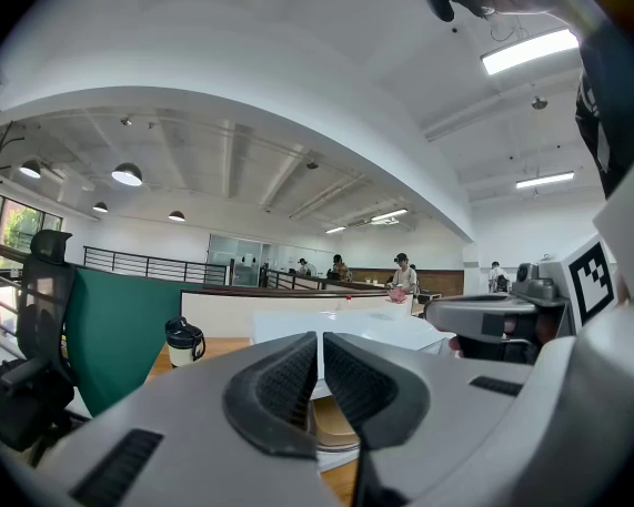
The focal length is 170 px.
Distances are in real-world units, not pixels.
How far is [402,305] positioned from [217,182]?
5.726 meters

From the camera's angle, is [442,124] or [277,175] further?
[277,175]

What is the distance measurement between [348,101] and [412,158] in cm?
108.3

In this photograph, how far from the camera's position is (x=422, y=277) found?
4.473m

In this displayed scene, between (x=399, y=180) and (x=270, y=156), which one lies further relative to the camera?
(x=270, y=156)

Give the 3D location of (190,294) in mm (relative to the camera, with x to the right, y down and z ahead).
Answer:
(-551, 181, 616)

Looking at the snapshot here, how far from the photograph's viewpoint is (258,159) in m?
3.556

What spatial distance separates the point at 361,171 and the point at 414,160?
98.5cm

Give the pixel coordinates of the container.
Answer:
(335, 419)

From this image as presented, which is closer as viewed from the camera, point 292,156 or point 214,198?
point 292,156

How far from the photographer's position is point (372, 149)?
4.559 ft

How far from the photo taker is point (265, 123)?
99.6cm

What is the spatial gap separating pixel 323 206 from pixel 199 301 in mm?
5132

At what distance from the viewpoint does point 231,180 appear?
444.0cm

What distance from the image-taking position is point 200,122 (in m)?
2.150

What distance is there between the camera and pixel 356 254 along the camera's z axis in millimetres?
5902

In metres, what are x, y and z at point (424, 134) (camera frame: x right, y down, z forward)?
(1.707, -1.879, 2.041)

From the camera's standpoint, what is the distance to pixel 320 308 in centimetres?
95.7
